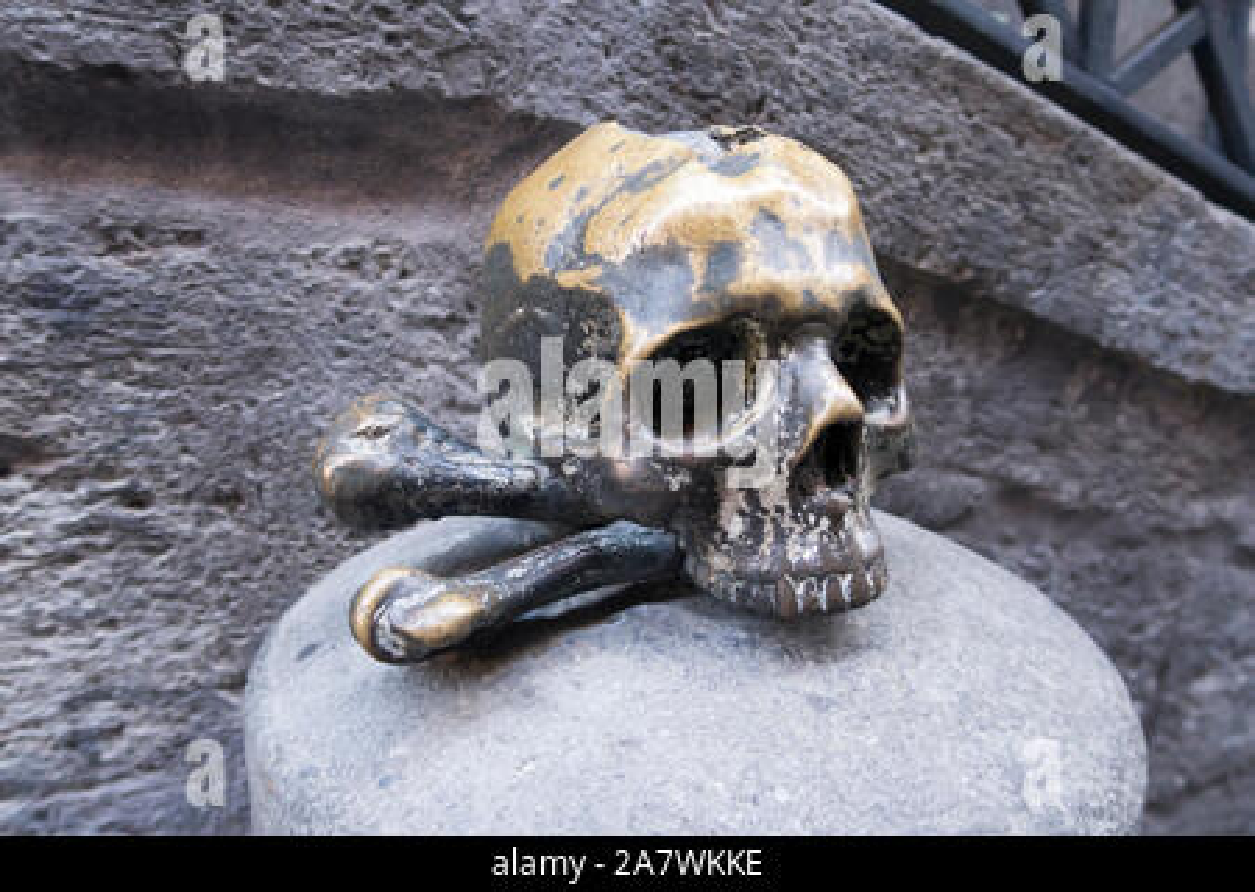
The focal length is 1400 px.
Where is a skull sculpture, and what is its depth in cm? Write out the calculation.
Position in the image: (631, 308)
Opposite edges: (358, 620), (860, 235)
Apparent span = √((860 − 358)² + (620 − 235)²) = 633 px
Physical span ≈ 23.0 cm
Depth = focal length × physical span ÷ apparent span = 1400 × 23.0 ÷ 633 = 50.9 cm
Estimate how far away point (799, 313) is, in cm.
49.8
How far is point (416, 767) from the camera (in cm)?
48.3
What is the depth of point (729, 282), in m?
0.494
